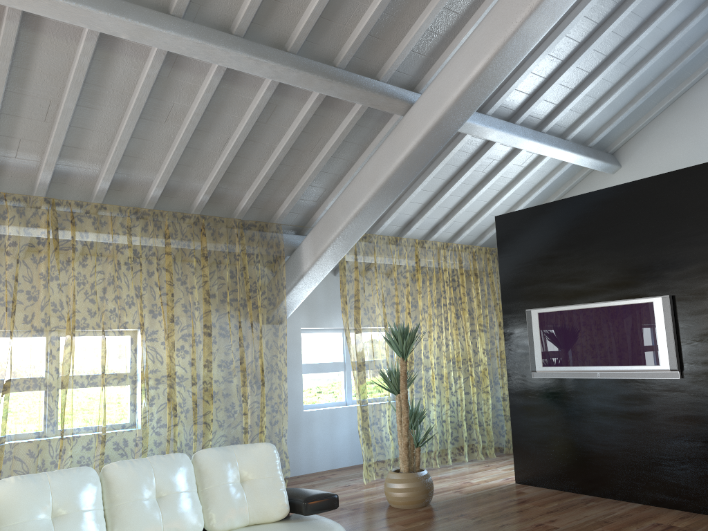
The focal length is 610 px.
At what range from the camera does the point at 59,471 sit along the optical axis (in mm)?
2865

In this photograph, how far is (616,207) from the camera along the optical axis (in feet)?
17.0

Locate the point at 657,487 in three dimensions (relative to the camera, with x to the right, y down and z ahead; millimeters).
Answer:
(2376, 1733, 4795)

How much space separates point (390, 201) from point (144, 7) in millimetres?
2549

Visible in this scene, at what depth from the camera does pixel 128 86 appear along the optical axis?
4242 mm

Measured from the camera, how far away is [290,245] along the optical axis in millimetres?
6186

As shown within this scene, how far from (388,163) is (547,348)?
2.24 metres

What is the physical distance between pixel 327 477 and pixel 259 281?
459 centimetres

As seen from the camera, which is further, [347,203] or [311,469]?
[311,469]

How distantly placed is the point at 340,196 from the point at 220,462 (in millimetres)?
2908

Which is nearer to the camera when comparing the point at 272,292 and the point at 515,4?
the point at 515,4

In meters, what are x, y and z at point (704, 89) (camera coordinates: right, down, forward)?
(3.59, -1.80, 6.29)

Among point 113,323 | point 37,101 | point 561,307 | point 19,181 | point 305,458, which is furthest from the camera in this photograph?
point 113,323

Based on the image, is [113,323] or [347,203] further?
[113,323]

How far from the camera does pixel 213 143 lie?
4965 millimetres

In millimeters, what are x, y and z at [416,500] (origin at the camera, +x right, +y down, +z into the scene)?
(514, 1928, 5037)

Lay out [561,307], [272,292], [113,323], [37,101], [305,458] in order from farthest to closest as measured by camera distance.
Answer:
1. [272,292]
2. [113,323]
3. [305,458]
4. [561,307]
5. [37,101]

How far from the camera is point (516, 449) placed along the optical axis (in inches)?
230

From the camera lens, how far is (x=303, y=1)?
4.12 meters

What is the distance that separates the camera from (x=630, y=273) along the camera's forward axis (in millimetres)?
5068

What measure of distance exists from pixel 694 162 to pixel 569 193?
4.76 feet

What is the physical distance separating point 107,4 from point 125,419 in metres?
7.72

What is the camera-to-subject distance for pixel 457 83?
453 centimetres
